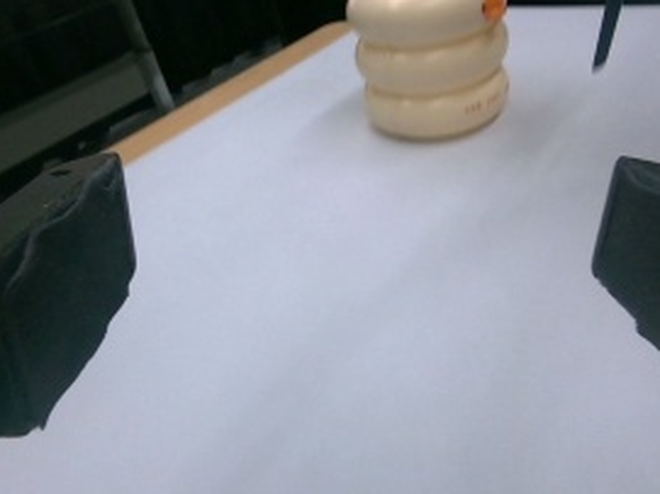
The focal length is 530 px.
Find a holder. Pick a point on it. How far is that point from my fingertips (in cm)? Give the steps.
Where the fingertips would meet: pixel (349, 179), depth: about 10.8 cm
Holder: pixel (432, 42), depth: about 32.2 cm
Forward = object depth - fingertip depth = 32.2 - 10.8 = 21.4 cm
Right of the fingertips: about 6.0 cm
Down from the fingertips: about -9.3 cm
Total distance = sqrt(forward^2 + right^2 + down^2) = sqrt(21.4^2 + 6.0^2 + (-9.3)^2) = 24.1 cm
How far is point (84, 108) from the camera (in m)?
1.737
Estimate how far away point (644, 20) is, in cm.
47.2
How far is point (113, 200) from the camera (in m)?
0.087
